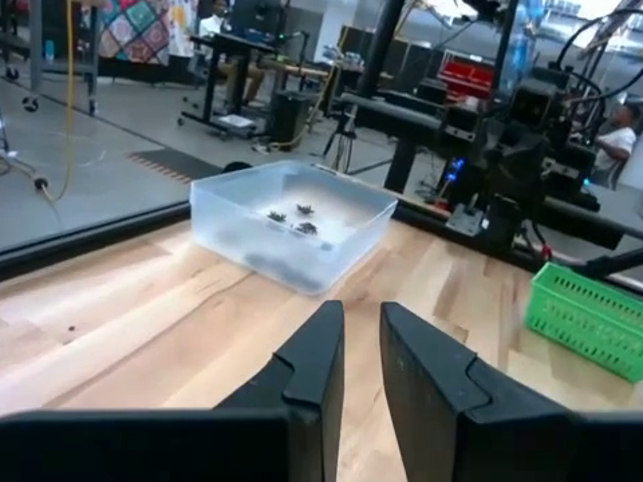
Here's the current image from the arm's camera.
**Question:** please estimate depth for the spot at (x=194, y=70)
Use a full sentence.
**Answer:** The spot at (x=194, y=70) sits 5812 millimetres from the camera.

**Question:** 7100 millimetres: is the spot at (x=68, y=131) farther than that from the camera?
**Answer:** no

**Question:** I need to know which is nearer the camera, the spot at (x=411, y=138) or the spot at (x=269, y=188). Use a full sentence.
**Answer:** Between the spot at (x=411, y=138) and the spot at (x=269, y=188), the one that comes first in depth is the spot at (x=269, y=188).

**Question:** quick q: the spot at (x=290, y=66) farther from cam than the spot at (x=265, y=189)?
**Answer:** yes

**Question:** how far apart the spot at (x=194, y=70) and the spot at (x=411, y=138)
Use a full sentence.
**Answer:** The spot at (x=411, y=138) lies at a distance from the spot at (x=194, y=70) of about 5494 millimetres.

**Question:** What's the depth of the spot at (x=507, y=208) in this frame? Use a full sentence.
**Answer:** From the viewpoint of this photo, the spot at (x=507, y=208) is 694 millimetres away.

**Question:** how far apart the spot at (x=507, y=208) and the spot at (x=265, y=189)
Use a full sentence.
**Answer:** The distance of the spot at (x=507, y=208) from the spot at (x=265, y=189) is about 385 millimetres.

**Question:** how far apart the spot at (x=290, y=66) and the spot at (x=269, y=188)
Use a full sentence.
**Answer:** The 3D distance between the spot at (x=290, y=66) and the spot at (x=269, y=188) comes to 4387 millimetres.

